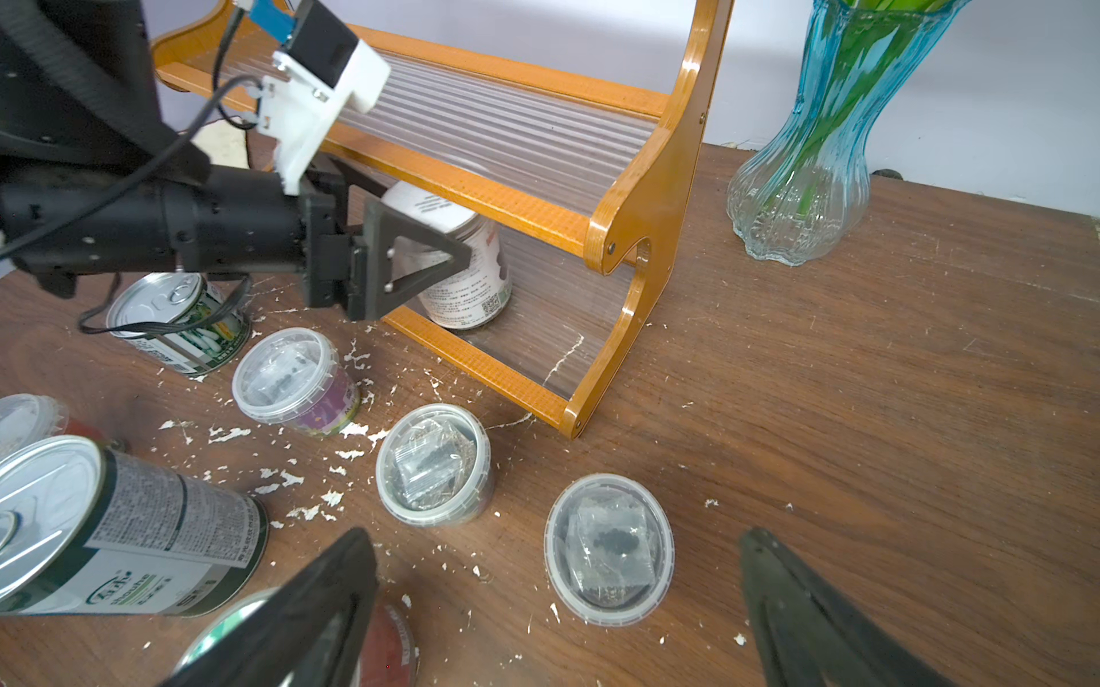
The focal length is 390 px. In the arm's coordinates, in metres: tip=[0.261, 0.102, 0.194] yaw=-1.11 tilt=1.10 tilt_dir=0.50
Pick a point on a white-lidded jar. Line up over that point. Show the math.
White-lidded jar: pixel (469, 292)
Going straight down, the gripper lands at: (571, 596)
Gap right in the picture: about -0.082 m
Gap up in the picture: about 0.200 m
Picture right, in the arm's axes = (cos(yaw), sin(yaw)) = (cos(-1.11), sin(-1.11)) = (0.445, -0.896)
Picture up, in the arm's axes = (-sin(yaw), cos(yaw)) = (0.896, 0.445)
Move = gap right * picture right + gap up * picture up = -0.082 * (0.445, -0.896) + 0.200 * (0.896, 0.445) = (0.143, 0.162) m
Goal = tip + move = (0.261, 0.102) + (0.143, 0.162) = (0.404, 0.264) m
Length of the move = sqrt(0.143^2 + 0.162^2) = 0.216 m
Lined up already (within 0.02 m)? 0.216 >= 0.02, so no
